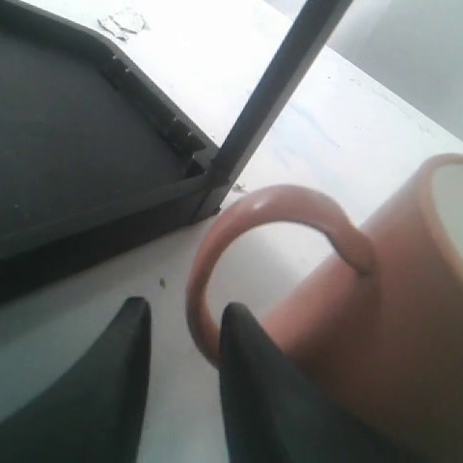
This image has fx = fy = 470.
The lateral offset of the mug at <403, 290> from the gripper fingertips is 5.0 centimetres to the right.
